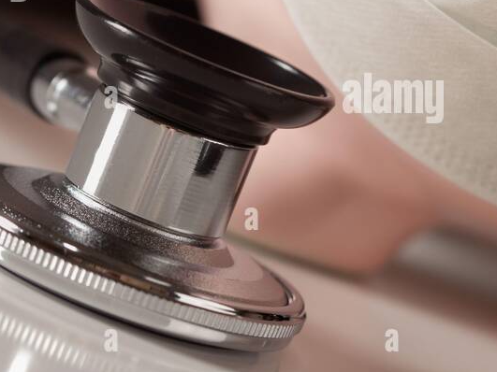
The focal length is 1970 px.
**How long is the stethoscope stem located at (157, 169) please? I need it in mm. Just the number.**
21

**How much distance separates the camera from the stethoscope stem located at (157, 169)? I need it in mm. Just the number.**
245

